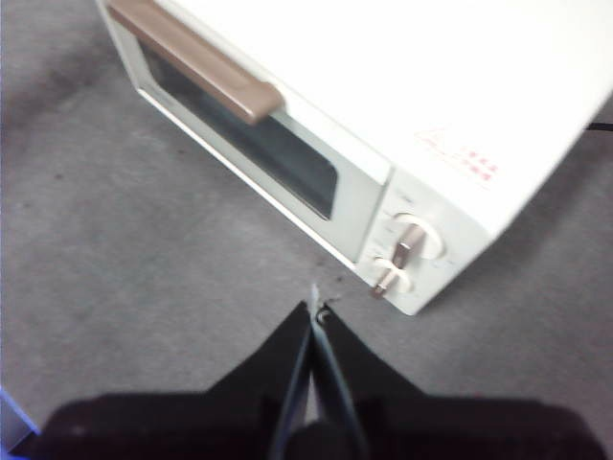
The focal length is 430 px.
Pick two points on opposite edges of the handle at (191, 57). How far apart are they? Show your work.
True size ~ 2.5 cm
Endpoints: (182, 71), (204, 40)
Size in pixels = sqrt((204 - 182)**2 + (71 - 40)**2) = 38 px
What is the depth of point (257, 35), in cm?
26.0
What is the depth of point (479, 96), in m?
0.247
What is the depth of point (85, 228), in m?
0.419
